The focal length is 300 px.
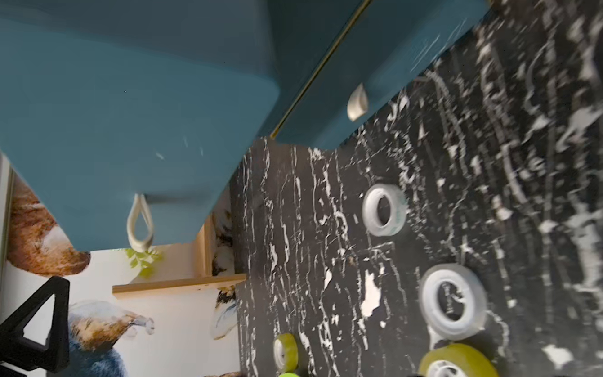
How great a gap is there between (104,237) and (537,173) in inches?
9.63

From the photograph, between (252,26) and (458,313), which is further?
(458,313)

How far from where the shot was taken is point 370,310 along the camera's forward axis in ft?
0.875

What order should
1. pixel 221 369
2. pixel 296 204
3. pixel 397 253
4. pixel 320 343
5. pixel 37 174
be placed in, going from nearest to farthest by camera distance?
pixel 37 174 < pixel 397 253 < pixel 320 343 < pixel 296 204 < pixel 221 369

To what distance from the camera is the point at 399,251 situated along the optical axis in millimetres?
241

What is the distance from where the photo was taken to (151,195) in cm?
14.2

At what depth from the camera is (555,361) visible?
0.137 meters

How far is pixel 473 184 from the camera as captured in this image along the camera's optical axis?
0.613 feet

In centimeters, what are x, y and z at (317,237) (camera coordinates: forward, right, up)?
(36.3, 2.0, -5.6)

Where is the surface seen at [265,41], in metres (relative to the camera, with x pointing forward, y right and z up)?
(0.086, -0.009, 0.036)

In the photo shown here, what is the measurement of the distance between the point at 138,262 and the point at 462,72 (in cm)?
67.9

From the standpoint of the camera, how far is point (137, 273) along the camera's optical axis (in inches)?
25.70

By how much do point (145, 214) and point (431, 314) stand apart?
18.6 centimetres

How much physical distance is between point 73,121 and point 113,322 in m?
0.668

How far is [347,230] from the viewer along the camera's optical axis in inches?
12.16

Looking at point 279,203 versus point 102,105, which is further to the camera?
point 279,203

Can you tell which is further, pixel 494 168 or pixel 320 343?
pixel 320 343

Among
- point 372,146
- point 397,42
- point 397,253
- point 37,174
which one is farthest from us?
point 372,146

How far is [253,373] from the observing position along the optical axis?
54.3cm

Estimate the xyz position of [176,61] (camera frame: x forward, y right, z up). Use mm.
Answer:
(77, -29, 27)

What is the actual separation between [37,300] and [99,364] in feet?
1.213

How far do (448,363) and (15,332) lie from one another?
1.267 ft

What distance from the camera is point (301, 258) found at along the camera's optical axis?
399mm
